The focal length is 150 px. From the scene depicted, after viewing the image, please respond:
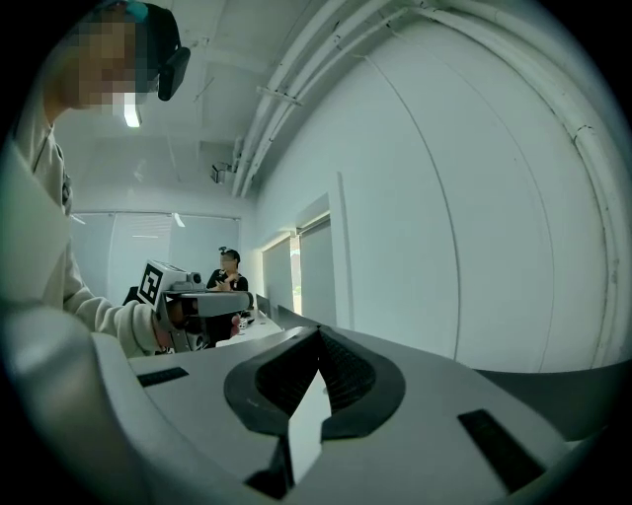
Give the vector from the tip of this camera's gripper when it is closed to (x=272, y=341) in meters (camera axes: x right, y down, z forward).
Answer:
(-0.021, -0.001, -0.027)

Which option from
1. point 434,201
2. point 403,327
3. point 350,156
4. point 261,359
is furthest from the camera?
point 350,156

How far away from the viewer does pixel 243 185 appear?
2262 mm

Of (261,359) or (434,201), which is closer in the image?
(261,359)

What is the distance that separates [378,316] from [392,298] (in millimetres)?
108

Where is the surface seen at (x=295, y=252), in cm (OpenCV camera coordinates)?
(-24.9, -2.4, 159.5)

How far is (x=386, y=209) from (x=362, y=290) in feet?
1.253

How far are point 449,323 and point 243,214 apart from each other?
118.67 inches

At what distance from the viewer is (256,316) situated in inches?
70.04

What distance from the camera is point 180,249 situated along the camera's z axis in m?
1.914

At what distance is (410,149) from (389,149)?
10.5 centimetres

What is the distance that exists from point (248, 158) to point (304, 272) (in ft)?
5.807

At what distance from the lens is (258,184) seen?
2.766 metres

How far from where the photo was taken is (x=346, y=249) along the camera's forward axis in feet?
2.471

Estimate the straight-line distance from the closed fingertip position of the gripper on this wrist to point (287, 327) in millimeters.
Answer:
1206

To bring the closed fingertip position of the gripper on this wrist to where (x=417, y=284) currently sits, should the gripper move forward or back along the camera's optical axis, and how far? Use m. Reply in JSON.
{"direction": "forward", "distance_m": 0.376}

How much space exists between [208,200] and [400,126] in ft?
9.620

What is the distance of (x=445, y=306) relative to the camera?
15.51 inches

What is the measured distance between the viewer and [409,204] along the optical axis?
1.676ft

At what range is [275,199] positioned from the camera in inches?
68.66

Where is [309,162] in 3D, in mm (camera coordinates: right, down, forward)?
(-77, -763, 1122)

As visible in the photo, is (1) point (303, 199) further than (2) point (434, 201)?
Yes

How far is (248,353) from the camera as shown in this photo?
0.207 feet

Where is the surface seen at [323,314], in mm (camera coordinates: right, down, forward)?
(37, 491, 1173)

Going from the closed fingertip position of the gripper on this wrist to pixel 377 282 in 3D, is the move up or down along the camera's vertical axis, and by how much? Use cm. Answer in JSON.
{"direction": "down", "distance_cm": 7.1}

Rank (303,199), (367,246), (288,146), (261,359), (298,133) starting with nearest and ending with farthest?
(261,359) < (367,246) < (303,199) < (298,133) < (288,146)

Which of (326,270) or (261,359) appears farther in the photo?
(326,270)
